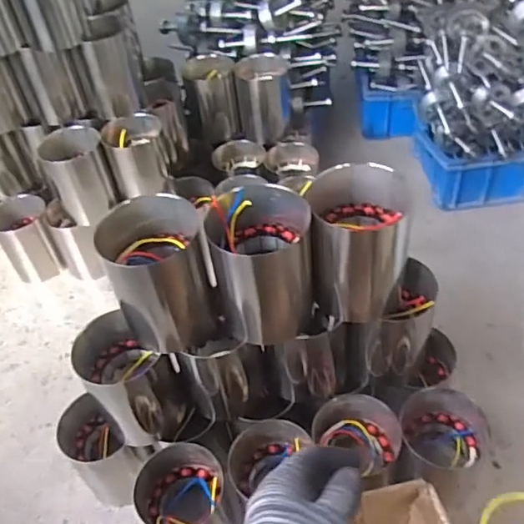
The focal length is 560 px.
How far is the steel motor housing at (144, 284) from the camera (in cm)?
71.4
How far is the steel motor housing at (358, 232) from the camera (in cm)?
71.7
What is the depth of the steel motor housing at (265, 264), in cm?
70.1
